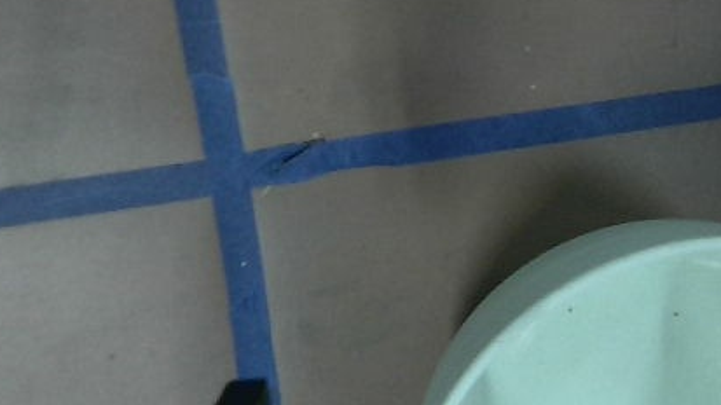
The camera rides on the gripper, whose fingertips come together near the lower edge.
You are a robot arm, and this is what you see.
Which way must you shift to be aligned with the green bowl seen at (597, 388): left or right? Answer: Should be right.
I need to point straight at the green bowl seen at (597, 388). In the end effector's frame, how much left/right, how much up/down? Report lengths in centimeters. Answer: It's 3.1 centimeters right and 3.6 centimeters down in the gripper's frame.
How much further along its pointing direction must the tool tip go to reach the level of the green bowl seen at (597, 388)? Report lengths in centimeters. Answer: Estimated 7.5 centimeters.
